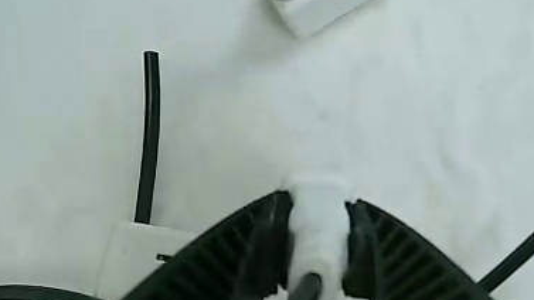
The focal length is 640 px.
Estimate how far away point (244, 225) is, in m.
0.13
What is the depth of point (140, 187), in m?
0.22
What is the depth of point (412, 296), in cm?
10.5
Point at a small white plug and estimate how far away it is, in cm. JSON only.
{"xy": [320, 220], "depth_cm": 12.9}
